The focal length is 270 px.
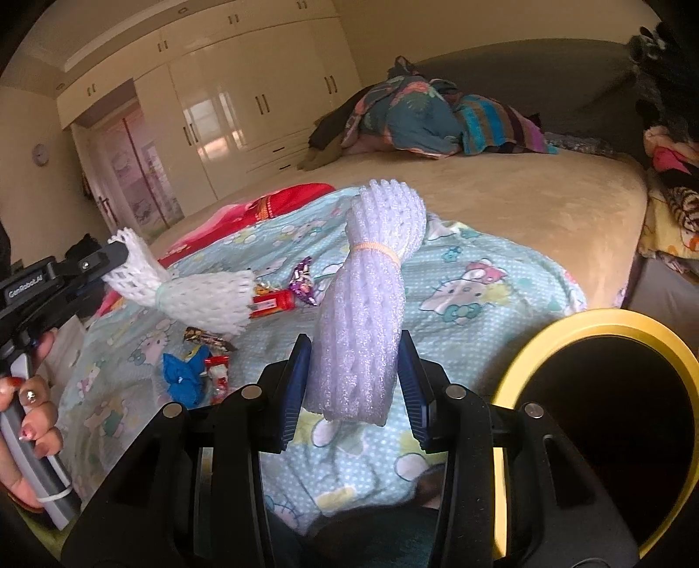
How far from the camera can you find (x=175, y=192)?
2.229m

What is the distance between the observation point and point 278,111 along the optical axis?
2.350 m

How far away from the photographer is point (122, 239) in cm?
14.9

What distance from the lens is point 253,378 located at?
274mm

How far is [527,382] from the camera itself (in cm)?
18.0

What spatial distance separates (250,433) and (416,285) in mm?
297

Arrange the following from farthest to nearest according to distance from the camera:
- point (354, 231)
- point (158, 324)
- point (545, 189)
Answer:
1. point (545, 189)
2. point (158, 324)
3. point (354, 231)

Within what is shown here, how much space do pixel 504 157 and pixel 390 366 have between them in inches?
39.39

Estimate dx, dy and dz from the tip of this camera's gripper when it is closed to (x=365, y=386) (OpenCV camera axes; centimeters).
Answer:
(0.5, 0.5, -3.1)

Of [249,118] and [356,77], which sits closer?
[249,118]

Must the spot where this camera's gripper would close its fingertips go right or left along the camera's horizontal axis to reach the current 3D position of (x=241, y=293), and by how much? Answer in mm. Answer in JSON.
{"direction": "left", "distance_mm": 65}

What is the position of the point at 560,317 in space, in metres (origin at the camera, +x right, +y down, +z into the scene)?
(0.253, 0.047, 0.247)

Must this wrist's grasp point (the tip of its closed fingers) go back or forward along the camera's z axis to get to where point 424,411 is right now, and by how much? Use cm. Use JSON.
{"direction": "back", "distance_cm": 5.9}

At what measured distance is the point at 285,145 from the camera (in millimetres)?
2550

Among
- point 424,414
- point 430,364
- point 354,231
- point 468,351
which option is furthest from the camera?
point 468,351

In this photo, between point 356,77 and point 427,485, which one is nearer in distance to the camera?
point 427,485

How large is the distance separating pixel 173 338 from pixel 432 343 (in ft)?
1.251

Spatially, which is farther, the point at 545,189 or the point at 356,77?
the point at 356,77

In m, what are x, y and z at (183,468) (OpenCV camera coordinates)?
(-0.042, 0.049, 0.046)

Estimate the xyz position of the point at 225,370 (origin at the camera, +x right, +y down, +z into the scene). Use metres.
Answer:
(-0.139, 0.103, 0.267)

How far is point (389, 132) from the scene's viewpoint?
931mm

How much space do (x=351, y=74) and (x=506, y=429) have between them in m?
3.383

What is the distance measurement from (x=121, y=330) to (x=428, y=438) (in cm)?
66.4

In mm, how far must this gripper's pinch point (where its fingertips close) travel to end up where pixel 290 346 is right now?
174

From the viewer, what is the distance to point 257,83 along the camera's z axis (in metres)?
2.119

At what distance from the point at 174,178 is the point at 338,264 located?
2.661m

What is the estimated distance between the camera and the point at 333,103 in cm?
254.5
